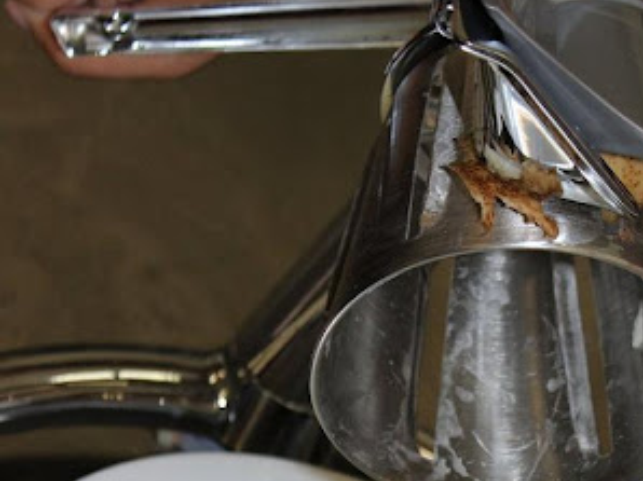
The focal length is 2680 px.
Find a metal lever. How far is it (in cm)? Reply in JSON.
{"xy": [251, 24], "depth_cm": 72.8}
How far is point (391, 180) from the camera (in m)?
0.683
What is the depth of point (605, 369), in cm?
76.4
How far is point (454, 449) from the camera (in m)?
0.767
